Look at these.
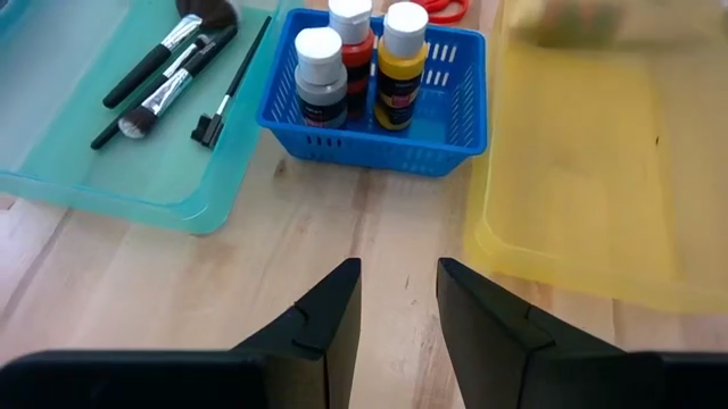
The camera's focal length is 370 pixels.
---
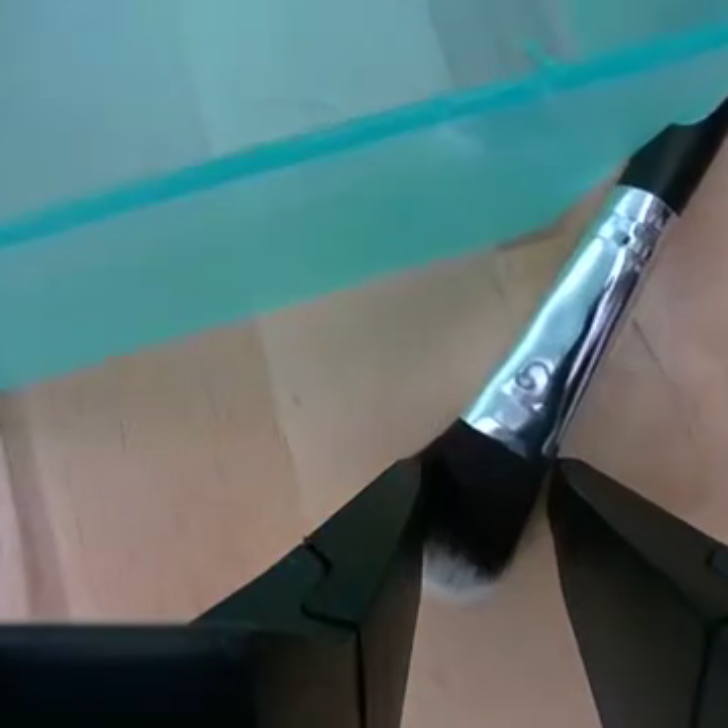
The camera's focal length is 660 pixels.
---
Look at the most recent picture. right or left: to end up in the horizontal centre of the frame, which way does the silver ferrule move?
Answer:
left
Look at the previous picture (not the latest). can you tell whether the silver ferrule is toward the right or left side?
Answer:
left
